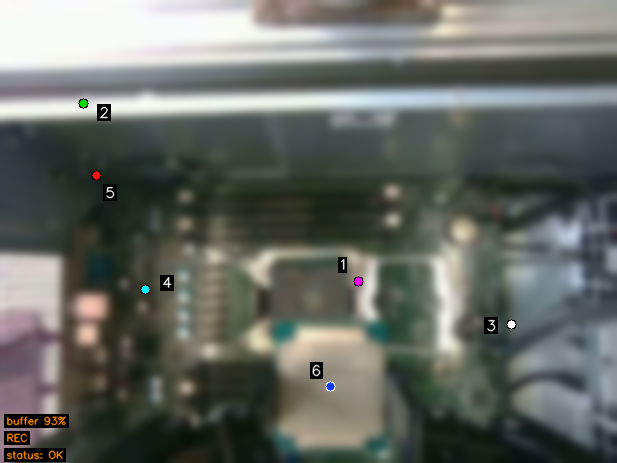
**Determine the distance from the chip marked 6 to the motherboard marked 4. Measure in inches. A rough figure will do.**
7 inches

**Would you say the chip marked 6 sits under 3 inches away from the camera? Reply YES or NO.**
NO

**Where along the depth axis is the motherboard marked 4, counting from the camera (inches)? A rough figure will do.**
11 inches

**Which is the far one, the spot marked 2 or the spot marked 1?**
the spot marked 1

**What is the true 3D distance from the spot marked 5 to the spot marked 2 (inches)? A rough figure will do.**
4 inches

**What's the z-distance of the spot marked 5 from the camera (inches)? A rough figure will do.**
10 inches

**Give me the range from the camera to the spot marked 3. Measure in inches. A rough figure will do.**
11 inches

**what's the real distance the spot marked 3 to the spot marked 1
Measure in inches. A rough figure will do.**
5 inches

